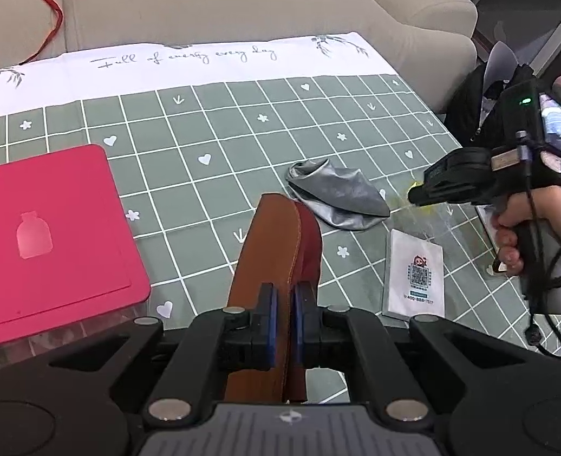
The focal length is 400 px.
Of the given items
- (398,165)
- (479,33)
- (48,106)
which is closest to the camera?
(48,106)

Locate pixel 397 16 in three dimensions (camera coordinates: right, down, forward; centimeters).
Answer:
(29.0, -52.0, 87.3)

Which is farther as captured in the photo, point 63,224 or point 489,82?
point 489,82

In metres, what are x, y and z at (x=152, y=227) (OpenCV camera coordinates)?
(-0.120, 0.001, 0.368)

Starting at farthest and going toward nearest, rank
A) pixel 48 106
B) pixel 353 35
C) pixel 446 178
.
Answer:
pixel 353 35 → pixel 48 106 → pixel 446 178

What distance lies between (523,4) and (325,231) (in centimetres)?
210.7

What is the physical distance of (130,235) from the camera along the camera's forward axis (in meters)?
0.228

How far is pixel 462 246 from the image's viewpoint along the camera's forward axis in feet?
1.577

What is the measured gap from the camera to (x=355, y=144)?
20.57 inches

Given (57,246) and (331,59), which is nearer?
(57,246)

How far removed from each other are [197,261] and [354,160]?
9.84 inches

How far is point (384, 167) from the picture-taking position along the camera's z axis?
51.7cm

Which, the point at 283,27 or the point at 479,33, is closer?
the point at 283,27

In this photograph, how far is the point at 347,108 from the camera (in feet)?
1.848

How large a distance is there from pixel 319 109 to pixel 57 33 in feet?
1.381

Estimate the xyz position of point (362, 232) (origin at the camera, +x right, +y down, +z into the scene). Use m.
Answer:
(0.091, 0.006, 0.443)

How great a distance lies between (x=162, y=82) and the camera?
1.564ft

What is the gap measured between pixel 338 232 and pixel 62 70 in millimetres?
399

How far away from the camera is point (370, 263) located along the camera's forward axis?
423mm

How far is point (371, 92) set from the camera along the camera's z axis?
608 mm

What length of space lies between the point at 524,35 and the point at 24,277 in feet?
7.781

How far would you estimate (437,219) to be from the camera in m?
0.495

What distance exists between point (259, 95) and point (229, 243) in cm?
23.2
